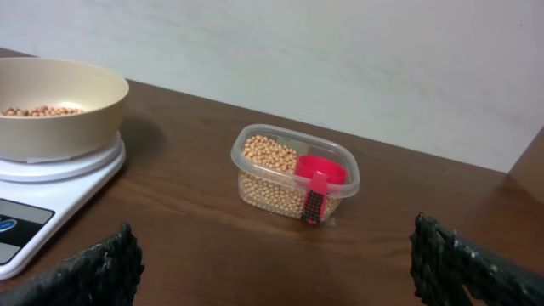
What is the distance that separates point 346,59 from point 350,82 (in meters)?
0.049

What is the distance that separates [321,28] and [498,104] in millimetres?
397

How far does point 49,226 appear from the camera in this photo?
0.245m

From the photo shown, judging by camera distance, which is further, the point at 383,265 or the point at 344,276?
the point at 383,265

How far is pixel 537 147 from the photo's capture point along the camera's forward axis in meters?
0.584

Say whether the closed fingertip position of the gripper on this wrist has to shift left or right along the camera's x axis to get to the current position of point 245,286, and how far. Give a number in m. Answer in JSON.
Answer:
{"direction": "left", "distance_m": 0.023}

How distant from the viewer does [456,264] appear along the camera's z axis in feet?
0.232

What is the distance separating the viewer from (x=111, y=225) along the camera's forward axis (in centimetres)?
28.5

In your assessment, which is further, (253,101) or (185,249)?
(253,101)

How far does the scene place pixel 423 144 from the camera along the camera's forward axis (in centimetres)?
61.8

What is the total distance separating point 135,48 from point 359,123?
0.505 meters

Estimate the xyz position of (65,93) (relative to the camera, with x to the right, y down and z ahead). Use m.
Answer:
(-0.270, -0.077, 0.361)

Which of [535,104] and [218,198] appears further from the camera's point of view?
[535,104]

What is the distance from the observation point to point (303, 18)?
0.517 m

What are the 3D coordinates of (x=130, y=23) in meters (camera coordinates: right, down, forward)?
(-0.279, -0.257, 0.549)

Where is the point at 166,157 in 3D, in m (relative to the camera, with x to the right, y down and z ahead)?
(-0.151, 0.009, 0.402)

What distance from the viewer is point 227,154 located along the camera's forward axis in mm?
445

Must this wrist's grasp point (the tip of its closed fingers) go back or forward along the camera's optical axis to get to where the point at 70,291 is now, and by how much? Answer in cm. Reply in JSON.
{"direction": "back", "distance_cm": 2.8}

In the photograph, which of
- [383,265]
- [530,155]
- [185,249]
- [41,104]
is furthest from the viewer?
[530,155]

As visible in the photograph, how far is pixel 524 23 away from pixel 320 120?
1.304 ft

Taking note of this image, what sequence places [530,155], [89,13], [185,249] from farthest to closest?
[530,155] → [89,13] → [185,249]

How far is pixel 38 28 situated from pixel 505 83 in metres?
0.960

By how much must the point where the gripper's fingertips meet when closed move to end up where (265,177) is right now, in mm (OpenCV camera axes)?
(-4, -7, 208)

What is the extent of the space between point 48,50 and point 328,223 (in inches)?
26.90

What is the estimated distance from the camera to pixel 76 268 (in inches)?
2.79

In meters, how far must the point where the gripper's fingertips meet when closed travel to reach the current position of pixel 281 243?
0.229

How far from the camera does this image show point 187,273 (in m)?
0.259
